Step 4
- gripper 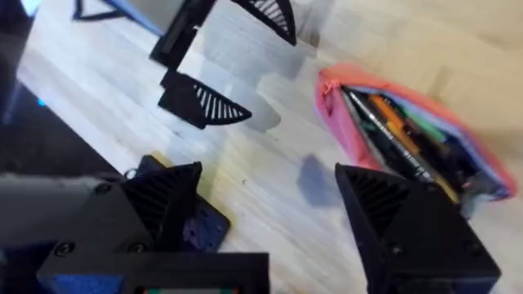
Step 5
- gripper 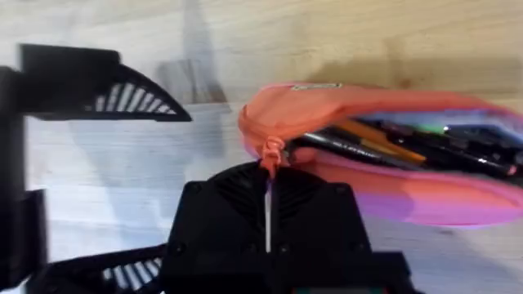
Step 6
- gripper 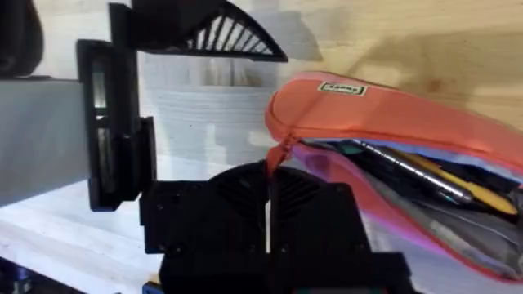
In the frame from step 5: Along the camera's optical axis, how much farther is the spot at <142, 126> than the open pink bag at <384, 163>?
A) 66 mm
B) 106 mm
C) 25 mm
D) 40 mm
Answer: B
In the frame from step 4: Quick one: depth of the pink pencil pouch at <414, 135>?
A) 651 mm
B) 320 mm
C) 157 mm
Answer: B
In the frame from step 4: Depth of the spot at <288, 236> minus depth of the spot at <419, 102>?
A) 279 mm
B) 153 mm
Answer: B
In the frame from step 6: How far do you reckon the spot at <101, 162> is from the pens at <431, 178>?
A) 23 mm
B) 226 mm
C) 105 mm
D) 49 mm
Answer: B
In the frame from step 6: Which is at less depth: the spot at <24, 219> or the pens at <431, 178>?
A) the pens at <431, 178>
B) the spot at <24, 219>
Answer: A
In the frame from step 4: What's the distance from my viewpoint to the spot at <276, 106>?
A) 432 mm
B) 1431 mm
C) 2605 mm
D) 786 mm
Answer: A
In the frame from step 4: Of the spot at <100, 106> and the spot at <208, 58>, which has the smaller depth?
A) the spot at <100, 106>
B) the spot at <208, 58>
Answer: B
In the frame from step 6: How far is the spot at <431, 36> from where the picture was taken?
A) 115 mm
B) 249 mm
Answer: B
